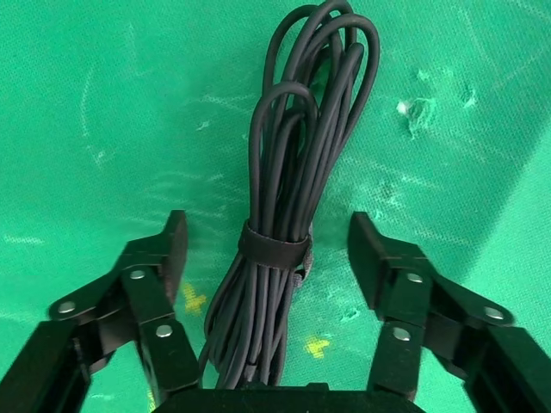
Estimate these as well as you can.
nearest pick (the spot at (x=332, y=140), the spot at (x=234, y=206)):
the spot at (x=332, y=140)
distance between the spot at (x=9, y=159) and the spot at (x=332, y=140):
0.13 metres
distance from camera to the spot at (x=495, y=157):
0.16 metres
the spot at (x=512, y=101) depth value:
0.15 metres
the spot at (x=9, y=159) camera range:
0.15 metres
